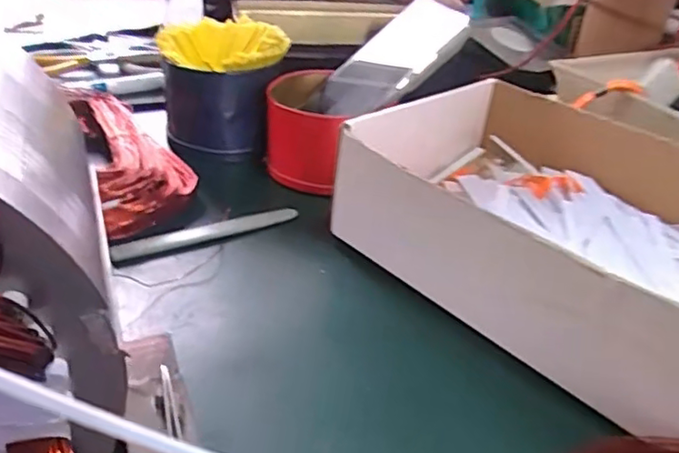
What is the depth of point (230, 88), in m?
0.470
